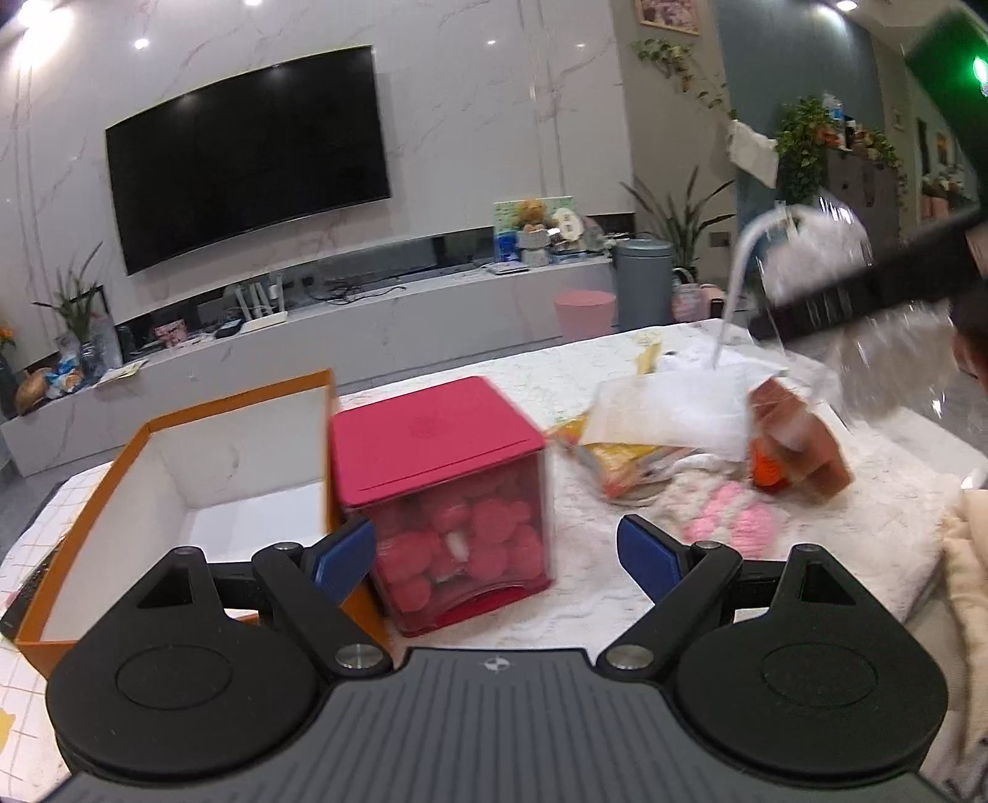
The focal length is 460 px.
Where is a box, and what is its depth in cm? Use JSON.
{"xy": [444, 467], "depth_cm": 24.9}
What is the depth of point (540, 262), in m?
1.877
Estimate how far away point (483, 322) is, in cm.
181.8
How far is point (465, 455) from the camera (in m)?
0.256
